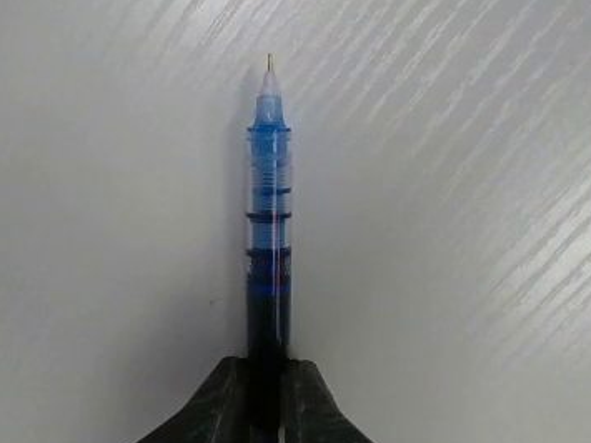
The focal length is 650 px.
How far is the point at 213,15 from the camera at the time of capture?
0.437 ft

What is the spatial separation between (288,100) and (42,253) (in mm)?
62

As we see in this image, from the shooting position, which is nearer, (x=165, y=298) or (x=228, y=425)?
(x=228, y=425)

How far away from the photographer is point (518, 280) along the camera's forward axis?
0.144m

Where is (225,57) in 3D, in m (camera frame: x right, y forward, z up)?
(-0.014, 0.135, 0.032)

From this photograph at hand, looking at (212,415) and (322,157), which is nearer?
(212,415)

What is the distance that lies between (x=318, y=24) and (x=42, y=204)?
0.068m

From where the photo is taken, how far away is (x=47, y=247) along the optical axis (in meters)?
0.140

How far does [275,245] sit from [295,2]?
0.048m

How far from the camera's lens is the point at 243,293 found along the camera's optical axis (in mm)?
143

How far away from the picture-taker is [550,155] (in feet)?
0.459

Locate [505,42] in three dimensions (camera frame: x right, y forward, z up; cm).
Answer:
(4.2, 13.6, 3.6)

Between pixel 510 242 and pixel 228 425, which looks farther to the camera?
pixel 510 242

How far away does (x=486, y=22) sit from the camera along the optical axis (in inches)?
5.31

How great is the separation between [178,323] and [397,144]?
6.1cm

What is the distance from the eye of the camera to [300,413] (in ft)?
0.338

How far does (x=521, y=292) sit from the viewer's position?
0.145 m

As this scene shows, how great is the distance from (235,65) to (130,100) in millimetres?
22

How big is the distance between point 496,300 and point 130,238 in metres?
0.082

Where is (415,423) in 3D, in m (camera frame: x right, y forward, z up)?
(0.028, 0.150, -0.048)

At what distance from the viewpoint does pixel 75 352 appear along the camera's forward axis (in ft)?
0.473
